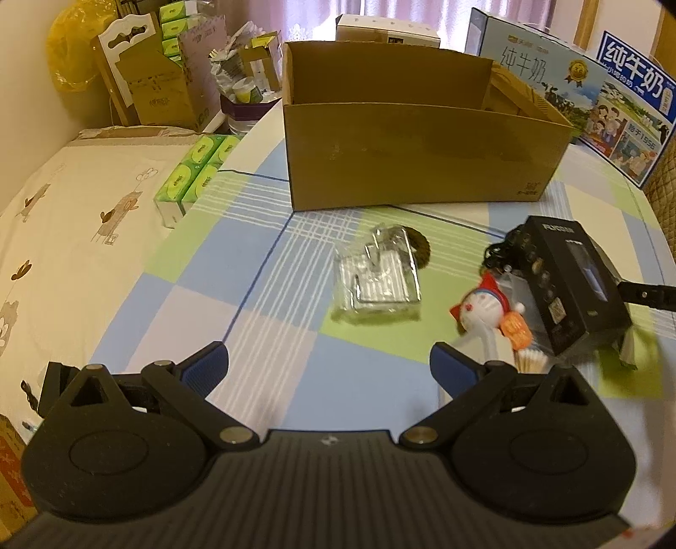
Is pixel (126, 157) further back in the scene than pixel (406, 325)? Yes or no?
Yes

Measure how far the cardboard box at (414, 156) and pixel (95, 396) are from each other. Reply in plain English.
It comes to 0.306 metres.

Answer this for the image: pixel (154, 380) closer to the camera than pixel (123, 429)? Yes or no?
No

